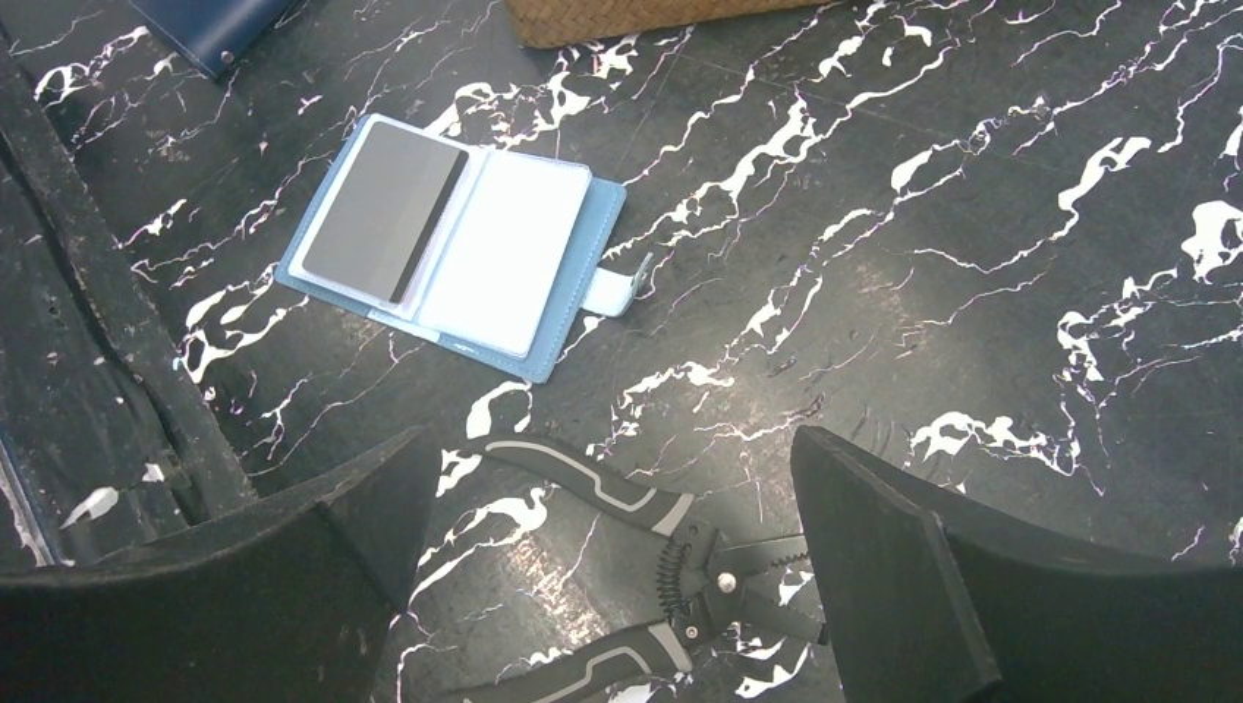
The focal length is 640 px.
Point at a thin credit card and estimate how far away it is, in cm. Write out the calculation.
Pixel: (399, 179)
Endpoints: (346, 286), (418, 136)
Apparent size = √((418 − 346)² + (286 − 136)²) = 166 px
Actual size ≈ 8.5 cm
Distance from the camera = focal length × actual size / apparent size = 640 × 8.5 / 166 = 32.8 cm
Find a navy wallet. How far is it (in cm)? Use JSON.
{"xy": [208, 28], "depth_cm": 35.6}
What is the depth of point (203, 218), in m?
0.346
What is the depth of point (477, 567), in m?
0.279
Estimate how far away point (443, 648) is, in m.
0.272
